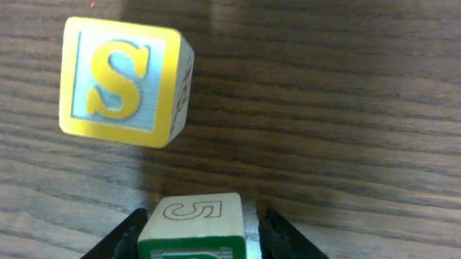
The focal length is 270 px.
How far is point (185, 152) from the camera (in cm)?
9.9
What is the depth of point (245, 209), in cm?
10.0
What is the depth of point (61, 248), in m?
0.109
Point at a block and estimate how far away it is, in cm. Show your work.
Pixel: (127, 65)
Endpoints: (116, 141), (131, 24)
Size in the image = sqrt((131 - 116)^2 + (141 - 24)^2) = 118 px
Real size: about 3.0 cm
Distance = focal length * real size / size in the image = 270 * 3.0 / 118 = 6.9 cm
